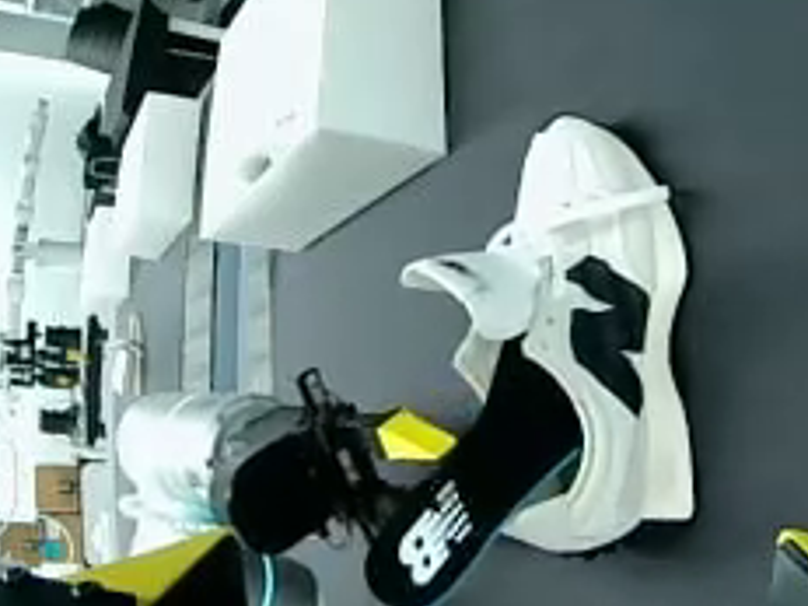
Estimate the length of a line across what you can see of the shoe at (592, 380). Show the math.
Physical size ≈ 23.2 cm
Edges: (517, 193), (648, 517)
Size in the image = √((648 - 517)² + (517 - 193)²) = 349 px
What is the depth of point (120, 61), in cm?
360.4
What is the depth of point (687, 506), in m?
0.428
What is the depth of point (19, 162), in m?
4.015
